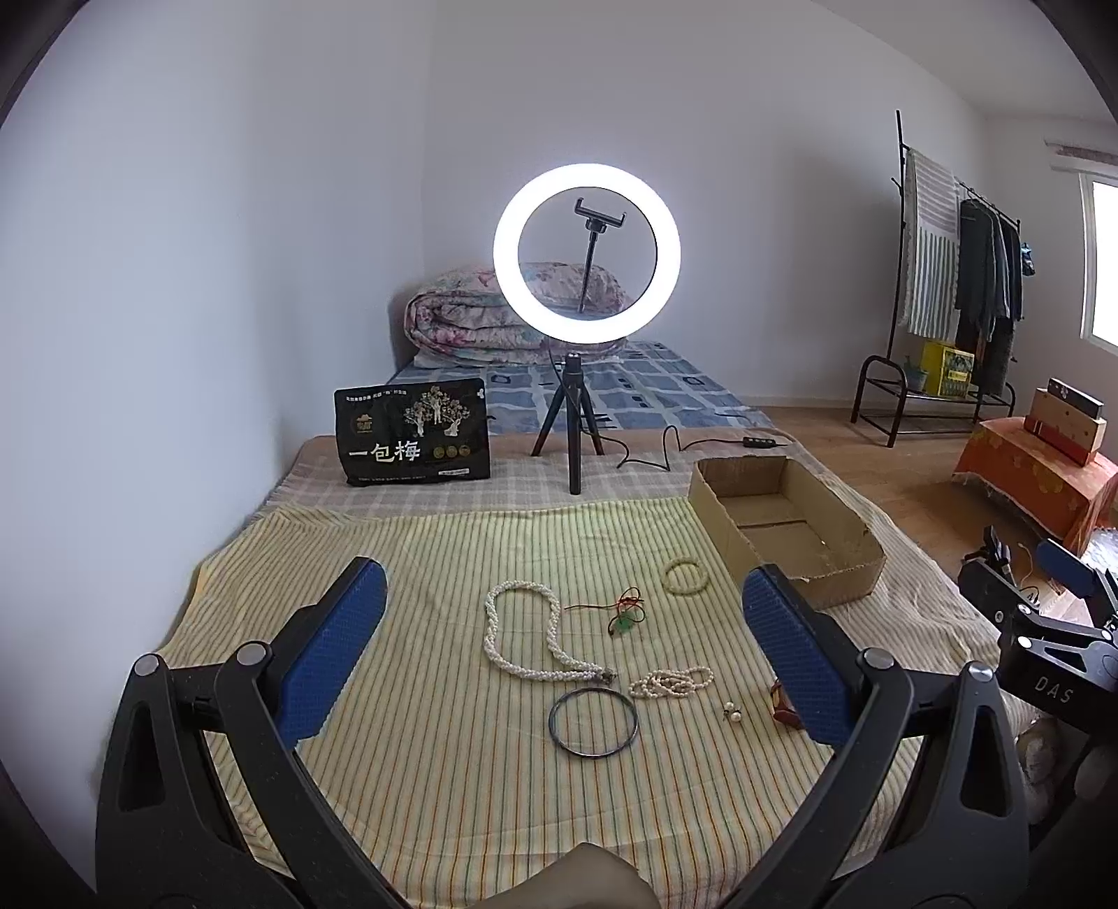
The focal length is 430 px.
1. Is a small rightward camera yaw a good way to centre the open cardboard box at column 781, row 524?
yes
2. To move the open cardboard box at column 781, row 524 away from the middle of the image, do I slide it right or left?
right
